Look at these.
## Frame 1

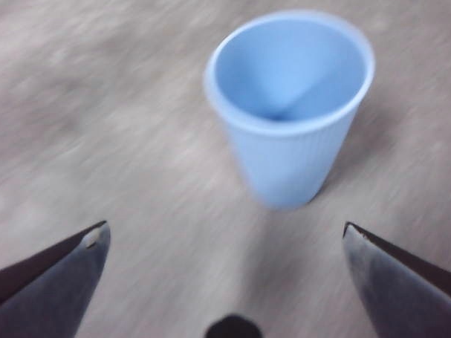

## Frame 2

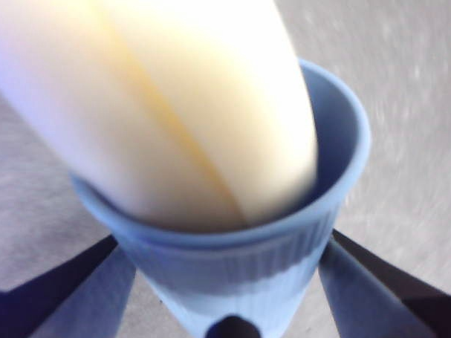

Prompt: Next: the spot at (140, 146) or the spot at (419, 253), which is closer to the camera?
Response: The spot at (140, 146).

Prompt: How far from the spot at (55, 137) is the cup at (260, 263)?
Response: ~59 mm.

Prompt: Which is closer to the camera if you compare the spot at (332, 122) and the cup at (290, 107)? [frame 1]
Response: The spot at (332, 122).

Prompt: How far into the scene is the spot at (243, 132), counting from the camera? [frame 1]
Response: ~157 mm.

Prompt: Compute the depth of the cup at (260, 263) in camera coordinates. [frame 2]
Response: ~75 mm.

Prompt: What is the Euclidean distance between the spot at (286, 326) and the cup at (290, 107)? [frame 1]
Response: ~136 mm.

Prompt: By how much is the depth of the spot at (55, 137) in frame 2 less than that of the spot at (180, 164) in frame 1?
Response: 192 mm.

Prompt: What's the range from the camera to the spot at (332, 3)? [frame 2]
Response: ~278 mm.

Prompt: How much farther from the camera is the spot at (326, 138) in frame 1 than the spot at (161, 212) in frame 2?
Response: 71 mm.

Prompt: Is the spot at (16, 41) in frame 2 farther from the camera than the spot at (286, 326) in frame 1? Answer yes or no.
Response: No.

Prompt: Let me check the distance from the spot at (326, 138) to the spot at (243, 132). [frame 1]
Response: ~40 mm.

